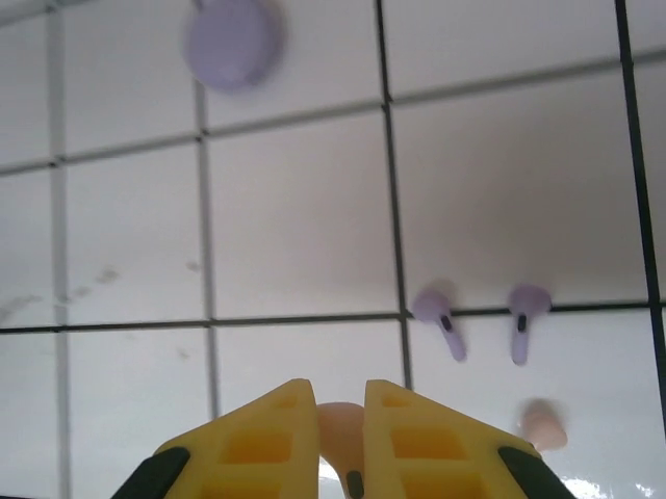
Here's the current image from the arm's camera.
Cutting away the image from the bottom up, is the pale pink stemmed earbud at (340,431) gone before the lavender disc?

yes

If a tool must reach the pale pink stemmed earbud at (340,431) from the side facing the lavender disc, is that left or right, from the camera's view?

left

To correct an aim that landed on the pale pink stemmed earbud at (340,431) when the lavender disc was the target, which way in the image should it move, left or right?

left

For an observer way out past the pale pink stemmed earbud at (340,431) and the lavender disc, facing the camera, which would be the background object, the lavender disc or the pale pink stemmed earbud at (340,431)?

the pale pink stemmed earbud

